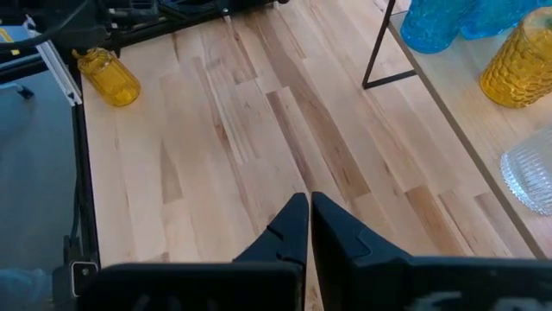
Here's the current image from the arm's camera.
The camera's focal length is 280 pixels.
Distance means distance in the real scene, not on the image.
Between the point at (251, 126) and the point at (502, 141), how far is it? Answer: The distance is about 34.0 cm.
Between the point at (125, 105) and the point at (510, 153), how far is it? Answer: The distance is about 56.5 cm.
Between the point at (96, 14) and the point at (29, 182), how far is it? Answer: The distance is about 149.8 cm.
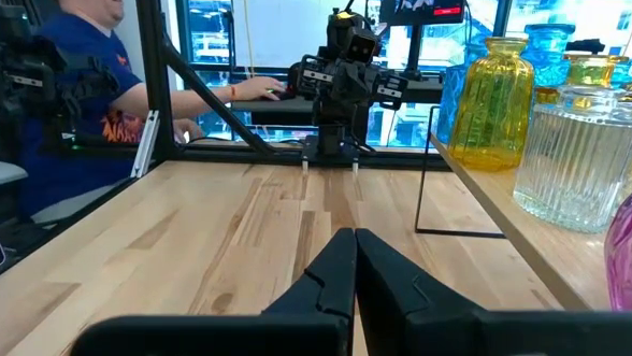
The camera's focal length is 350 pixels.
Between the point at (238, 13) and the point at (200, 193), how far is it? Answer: The distance is about 314.5 cm.
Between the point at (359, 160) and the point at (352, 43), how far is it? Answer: The distance is about 27.2 cm.
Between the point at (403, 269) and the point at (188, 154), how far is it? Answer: The distance is about 76.5 cm.
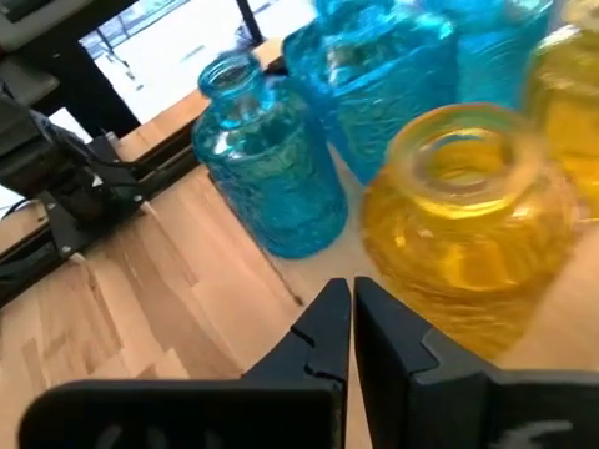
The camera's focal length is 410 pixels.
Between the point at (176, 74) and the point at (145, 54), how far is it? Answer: The distance is about 58.5 cm.
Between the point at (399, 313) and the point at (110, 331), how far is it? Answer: The distance is about 43.6 cm.
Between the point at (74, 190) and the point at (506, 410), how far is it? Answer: The distance is about 54.6 cm.
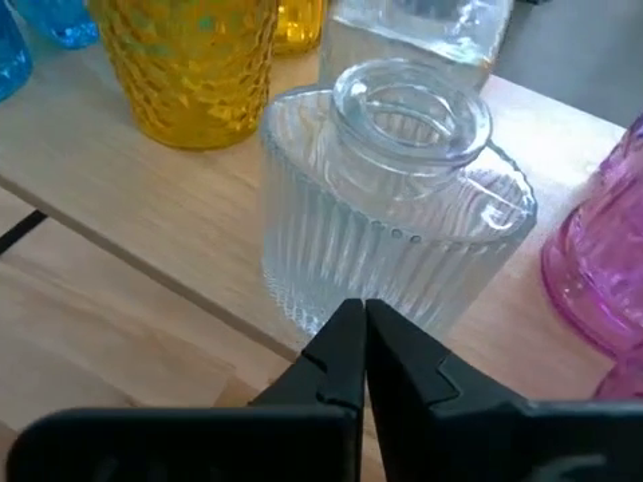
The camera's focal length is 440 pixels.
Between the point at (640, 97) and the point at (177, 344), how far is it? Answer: The distance is about 252.4 cm.
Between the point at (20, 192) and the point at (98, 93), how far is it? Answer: The distance is about 5.9 cm.
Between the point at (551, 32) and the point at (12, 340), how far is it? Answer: The distance is about 275.6 cm.
